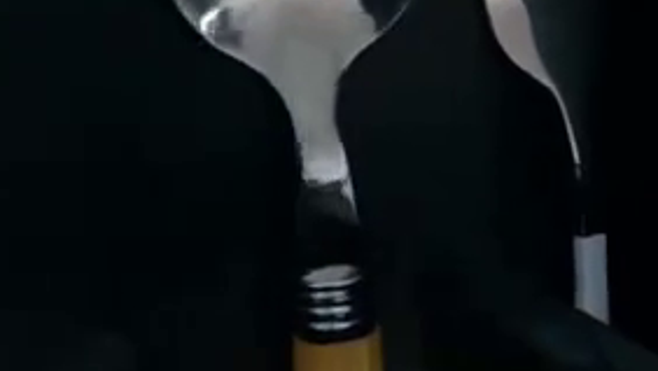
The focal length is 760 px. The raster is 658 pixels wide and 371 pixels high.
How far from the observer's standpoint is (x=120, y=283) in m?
0.102

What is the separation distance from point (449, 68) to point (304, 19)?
0.023 metres

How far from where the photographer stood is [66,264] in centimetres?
9.9

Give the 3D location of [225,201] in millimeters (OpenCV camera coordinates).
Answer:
(-14, 2, 104)

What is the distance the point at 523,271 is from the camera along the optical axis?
0.121m

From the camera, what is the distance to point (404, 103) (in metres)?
0.108

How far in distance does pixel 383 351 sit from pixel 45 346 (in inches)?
1.93

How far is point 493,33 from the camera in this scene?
0.356ft

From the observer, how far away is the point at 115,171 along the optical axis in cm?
9.8

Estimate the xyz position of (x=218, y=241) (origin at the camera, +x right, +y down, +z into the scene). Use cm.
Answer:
(-1.6, 0.8, 10.5)

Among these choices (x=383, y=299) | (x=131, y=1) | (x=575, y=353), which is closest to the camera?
(x=575, y=353)

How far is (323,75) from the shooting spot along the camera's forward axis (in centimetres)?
10.2

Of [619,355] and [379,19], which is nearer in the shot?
[619,355]

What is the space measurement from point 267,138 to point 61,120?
1.08 inches

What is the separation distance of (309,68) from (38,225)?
0.135 ft

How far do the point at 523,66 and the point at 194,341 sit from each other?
0.065 m

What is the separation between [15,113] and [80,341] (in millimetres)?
32

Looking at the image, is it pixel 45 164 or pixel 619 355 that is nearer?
pixel 619 355

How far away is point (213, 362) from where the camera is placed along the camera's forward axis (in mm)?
73

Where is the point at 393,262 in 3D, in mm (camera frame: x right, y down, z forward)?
(9, 11, 115)

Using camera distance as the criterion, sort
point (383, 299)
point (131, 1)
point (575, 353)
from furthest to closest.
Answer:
point (383, 299), point (131, 1), point (575, 353)

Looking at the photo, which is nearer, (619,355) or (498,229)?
(619,355)

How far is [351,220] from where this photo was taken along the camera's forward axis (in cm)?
10.7
